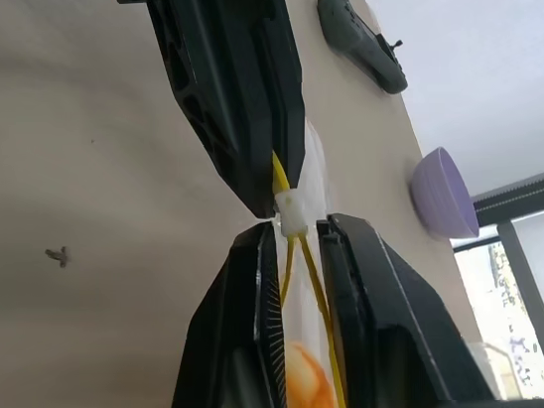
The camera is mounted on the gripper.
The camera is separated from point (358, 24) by 46.4 centimetres.
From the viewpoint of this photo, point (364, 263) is 7.2 centimetres away.
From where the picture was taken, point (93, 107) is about 16.3 centimetres away.
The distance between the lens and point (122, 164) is 16.6 centimetres.
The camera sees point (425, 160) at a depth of 51.6 centimetres.
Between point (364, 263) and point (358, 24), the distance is 46.1 centimetres.
